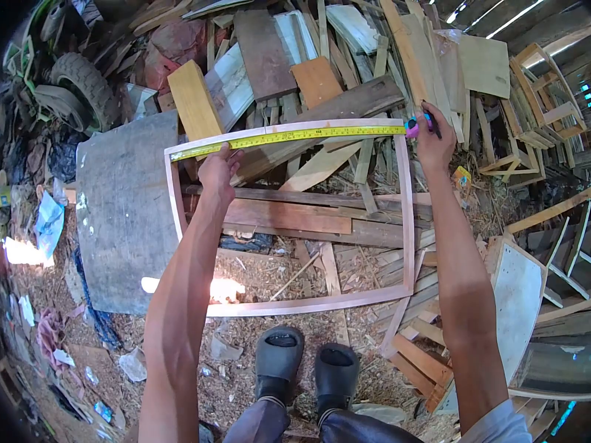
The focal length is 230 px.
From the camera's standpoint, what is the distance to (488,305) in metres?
0.18

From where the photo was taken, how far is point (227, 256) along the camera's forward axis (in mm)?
503

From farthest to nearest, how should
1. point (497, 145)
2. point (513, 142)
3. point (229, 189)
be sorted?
1. point (497, 145)
2. point (513, 142)
3. point (229, 189)

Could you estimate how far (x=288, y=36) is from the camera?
0.45 metres

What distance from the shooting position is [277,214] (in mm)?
502

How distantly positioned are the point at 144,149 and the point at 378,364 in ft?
2.62

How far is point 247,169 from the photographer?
0.49 meters

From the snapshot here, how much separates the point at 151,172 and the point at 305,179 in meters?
0.37

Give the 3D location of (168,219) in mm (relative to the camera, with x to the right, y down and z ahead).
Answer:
(-288, -5, 458)

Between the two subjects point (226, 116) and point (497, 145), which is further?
point (497, 145)

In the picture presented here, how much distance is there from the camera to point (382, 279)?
20.69 inches

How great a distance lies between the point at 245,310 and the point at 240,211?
22.4cm

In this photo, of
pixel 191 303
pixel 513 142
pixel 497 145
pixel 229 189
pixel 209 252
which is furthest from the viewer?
pixel 497 145

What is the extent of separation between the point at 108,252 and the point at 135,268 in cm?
10.5

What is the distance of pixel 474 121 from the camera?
556 millimetres

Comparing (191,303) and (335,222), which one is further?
(335,222)

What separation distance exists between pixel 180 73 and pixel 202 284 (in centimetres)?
48.0

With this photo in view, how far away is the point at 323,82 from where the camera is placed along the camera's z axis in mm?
442

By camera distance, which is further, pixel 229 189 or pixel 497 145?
pixel 497 145

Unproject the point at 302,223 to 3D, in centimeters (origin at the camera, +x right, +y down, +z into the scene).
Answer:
(1.5, 0.4, 50.3)

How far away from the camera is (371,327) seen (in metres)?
0.50

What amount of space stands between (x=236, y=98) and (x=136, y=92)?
336 millimetres

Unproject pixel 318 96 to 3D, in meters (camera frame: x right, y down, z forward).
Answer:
(0.049, -0.281, 0.453)
